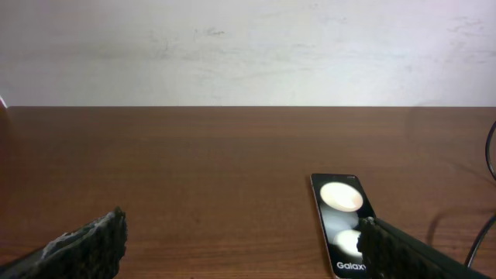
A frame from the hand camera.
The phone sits 33.7 centimetres from the camera.
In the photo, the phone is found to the right of the gripper.
